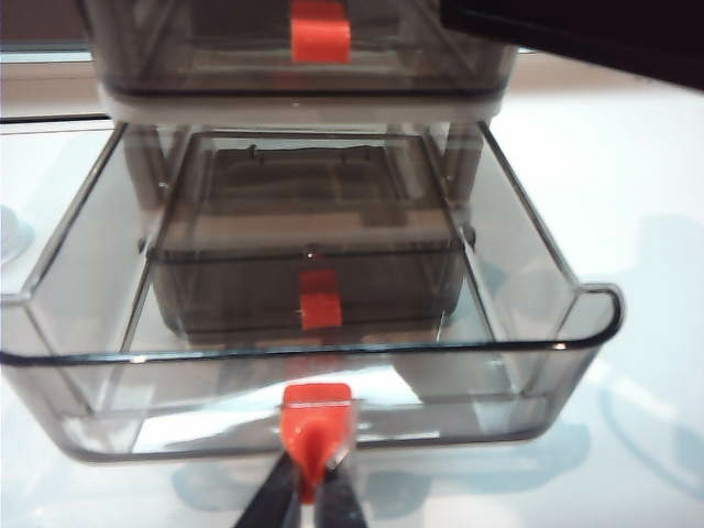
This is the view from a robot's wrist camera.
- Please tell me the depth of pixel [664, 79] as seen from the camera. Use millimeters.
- 104mm
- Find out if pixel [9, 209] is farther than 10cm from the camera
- Yes
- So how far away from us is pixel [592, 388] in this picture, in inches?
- 8.1in
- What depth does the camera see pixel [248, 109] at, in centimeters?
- 15.6cm
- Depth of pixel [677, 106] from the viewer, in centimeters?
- 45.7cm
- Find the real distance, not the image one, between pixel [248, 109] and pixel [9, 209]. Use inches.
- 7.4in
